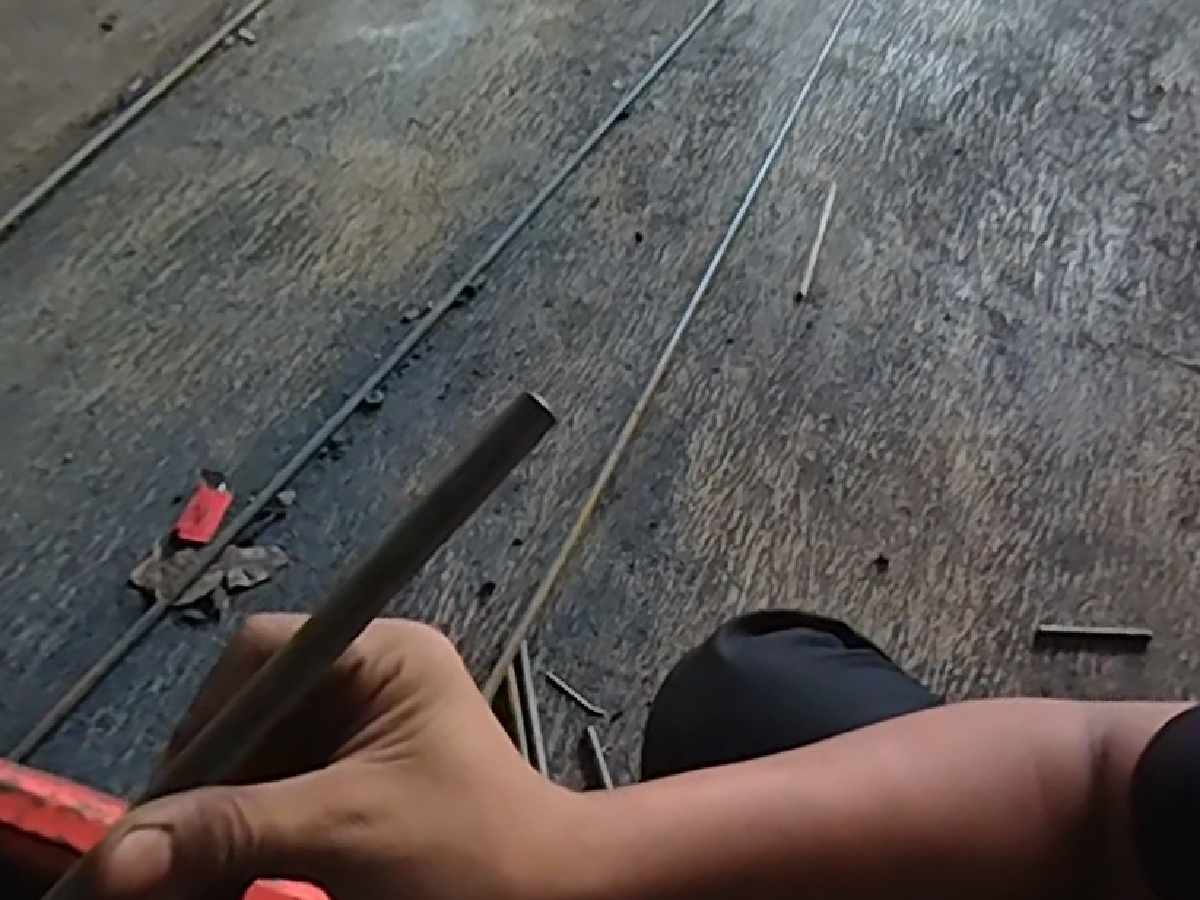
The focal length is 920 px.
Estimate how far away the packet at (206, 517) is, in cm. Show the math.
Edge pixels: (226, 485), (189, 544)
Physical span ~ 7.4 cm
Apparent span = sqrt((226 - 189)**2 + (544 - 485)**2) = 70 px
Distance = focal length * physical span / apparent span = 920 * 7.4 / 70 = 97.3 cm
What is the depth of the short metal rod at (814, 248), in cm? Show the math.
Edge pixels: (836, 182), (800, 301)
Physical span ~ 16.7 cm
Apparent span = sqrt((836 - 800)**2 + (301 - 182)**2) = 124 px
Distance = focal length * physical span / apparent span = 920 * 16.7 / 124 = 123.9 cm
